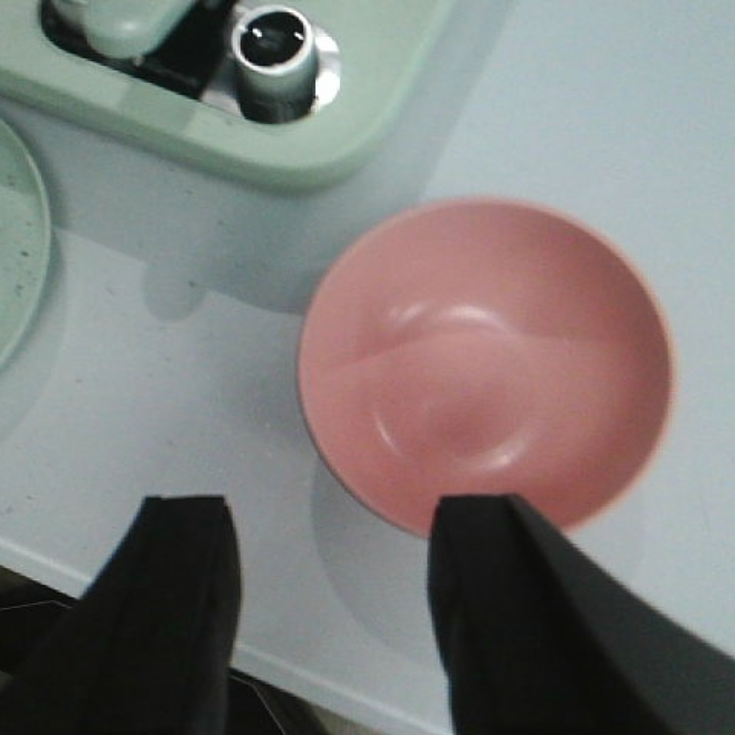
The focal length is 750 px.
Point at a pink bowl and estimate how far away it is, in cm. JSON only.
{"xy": [484, 348], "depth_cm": 32.0}
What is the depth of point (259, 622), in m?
0.307
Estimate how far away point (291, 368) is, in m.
0.336
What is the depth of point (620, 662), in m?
0.072
